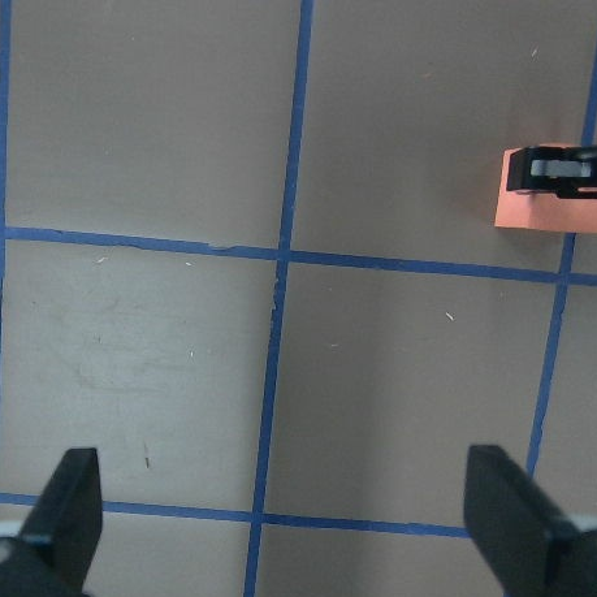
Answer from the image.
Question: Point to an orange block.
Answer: column 554, row 204

